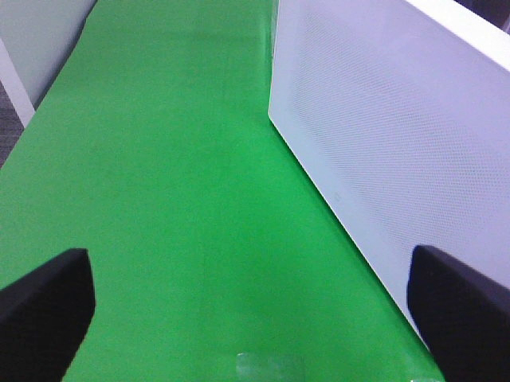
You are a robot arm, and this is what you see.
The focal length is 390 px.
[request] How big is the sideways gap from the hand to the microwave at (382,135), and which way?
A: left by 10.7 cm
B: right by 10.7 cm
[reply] B: right by 10.7 cm
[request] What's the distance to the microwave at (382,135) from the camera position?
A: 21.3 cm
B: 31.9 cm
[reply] B: 31.9 cm
